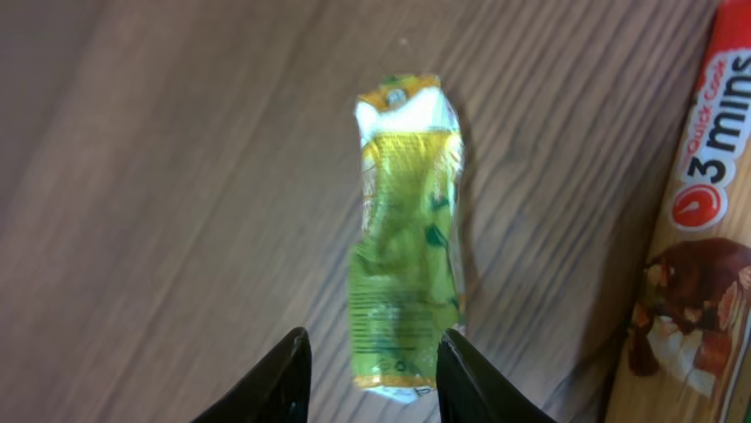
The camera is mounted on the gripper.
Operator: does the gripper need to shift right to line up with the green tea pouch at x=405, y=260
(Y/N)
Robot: Y
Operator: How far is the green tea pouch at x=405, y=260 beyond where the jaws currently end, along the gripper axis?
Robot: Something like 66 mm.
